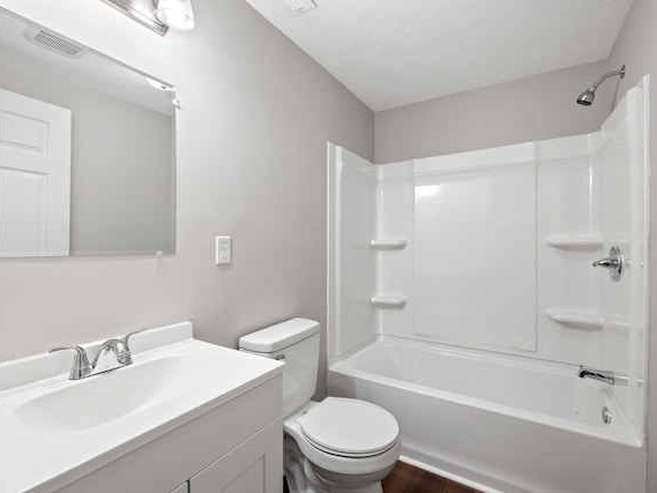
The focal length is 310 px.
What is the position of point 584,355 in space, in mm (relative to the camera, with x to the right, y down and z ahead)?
(1611, 681, 1877)

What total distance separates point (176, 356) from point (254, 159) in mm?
960

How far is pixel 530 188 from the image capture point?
2.06 m

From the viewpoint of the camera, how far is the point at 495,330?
215 centimetres

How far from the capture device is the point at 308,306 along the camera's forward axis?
6.32 ft

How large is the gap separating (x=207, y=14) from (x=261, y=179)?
719 mm

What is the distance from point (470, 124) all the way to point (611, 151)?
0.96 m

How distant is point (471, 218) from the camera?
7.40ft

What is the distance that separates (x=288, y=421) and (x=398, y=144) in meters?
2.24

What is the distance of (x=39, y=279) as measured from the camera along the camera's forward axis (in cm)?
90

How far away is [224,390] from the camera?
82 centimetres

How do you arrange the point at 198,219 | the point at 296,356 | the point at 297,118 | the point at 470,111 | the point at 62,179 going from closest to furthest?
the point at 62,179 < the point at 198,219 < the point at 296,356 < the point at 297,118 < the point at 470,111

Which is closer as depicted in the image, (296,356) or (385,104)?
(296,356)

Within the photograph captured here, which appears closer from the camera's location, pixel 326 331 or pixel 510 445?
pixel 510 445

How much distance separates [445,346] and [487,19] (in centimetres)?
210

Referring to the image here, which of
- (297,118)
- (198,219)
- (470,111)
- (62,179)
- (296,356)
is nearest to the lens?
(62,179)

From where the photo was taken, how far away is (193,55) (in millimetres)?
1279

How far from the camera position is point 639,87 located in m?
1.30

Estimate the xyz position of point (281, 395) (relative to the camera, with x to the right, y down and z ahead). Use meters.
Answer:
(-0.15, 0.48, 1.01)

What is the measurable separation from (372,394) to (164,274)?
1.35 m

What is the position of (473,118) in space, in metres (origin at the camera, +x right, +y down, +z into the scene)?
(1.12, -0.98, 2.32)

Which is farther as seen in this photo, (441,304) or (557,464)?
(441,304)

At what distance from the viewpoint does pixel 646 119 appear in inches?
49.1
